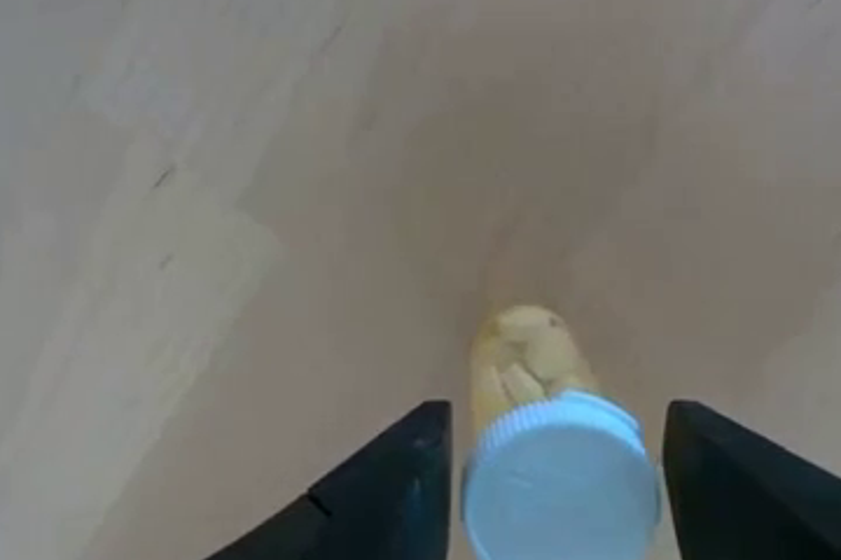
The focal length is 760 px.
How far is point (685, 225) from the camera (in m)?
0.157
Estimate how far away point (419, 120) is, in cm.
14.8
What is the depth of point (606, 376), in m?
0.167
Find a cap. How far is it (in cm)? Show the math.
Pixel: (561, 479)
Endpoints: (465, 528), (651, 466)
Size in pixels = sqrt((651 - 465)^2 + (528 - 466)^2) = 196 px
Physical size: about 2.6 cm
Distance = focal length * physical size / size in pixels = 760 * 2.6 / 196 = 10.1 cm
